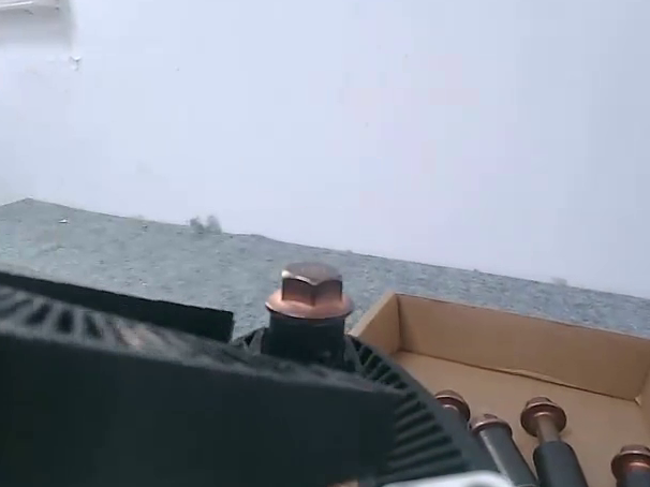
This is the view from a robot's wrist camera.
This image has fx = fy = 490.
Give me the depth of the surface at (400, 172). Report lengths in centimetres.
43.0
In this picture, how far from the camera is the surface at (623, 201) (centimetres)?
36.8
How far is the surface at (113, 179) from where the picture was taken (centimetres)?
56.8
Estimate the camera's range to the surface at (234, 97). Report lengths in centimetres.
47.1
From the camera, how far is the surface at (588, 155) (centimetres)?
36.8
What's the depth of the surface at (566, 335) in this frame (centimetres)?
25.5
